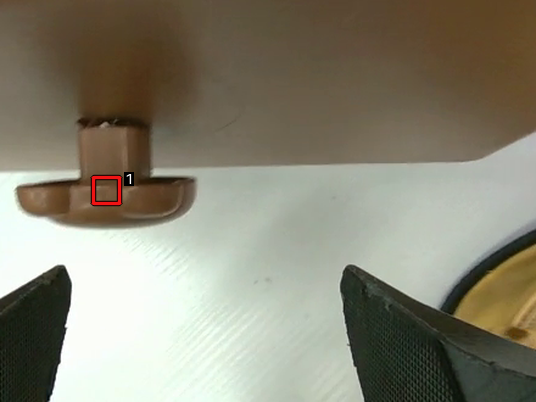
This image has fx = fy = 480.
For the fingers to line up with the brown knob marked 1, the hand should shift 3.0 centimeters left.
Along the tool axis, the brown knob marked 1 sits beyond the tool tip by 1.9 centimeters.
